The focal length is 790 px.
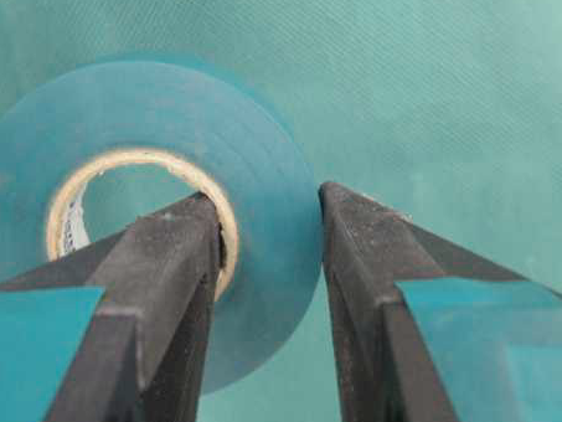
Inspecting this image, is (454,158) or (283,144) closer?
(283,144)

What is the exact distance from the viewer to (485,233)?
0.254 metres

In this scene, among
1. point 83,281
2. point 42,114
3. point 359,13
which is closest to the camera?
point 83,281

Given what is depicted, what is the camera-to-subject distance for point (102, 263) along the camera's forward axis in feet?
0.347

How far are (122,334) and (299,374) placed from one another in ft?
0.616

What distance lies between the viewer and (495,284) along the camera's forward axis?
0.315ft

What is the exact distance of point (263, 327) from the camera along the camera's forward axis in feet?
0.499

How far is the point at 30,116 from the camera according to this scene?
13.8 centimetres

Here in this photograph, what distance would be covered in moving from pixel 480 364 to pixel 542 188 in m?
0.186

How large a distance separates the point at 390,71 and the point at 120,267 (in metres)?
0.152

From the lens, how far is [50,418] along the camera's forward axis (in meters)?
0.069

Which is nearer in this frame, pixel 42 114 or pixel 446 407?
pixel 446 407

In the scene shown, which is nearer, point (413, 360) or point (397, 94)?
point (413, 360)

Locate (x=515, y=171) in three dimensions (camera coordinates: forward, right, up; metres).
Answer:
(0.249, 0.073, 0.012)

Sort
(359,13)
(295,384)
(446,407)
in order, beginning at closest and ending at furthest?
(446,407) < (359,13) < (295,384)

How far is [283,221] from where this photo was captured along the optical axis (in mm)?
146

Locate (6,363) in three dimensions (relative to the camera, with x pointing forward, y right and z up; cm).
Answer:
(7.5, -2.6, -1.5)

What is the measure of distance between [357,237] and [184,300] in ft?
0.094

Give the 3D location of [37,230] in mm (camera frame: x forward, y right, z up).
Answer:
(144, -44, -4)

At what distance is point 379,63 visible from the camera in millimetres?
237

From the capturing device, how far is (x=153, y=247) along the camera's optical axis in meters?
0.113

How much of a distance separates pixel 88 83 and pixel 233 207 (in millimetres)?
34

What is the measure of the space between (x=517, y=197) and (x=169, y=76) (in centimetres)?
15.0
